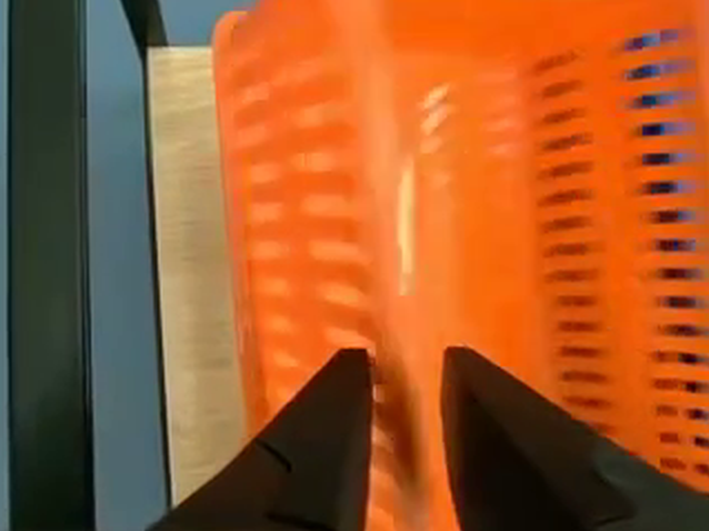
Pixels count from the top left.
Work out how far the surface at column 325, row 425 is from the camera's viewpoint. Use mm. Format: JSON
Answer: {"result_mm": 78}
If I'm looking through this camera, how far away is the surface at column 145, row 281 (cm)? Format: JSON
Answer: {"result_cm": 27.3}
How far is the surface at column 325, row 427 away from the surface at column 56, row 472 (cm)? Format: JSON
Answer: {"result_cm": 3.9}
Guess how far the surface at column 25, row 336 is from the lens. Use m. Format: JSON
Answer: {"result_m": 0.095}
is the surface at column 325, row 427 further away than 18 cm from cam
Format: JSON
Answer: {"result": false}
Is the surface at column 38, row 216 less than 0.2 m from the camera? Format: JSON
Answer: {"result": true}
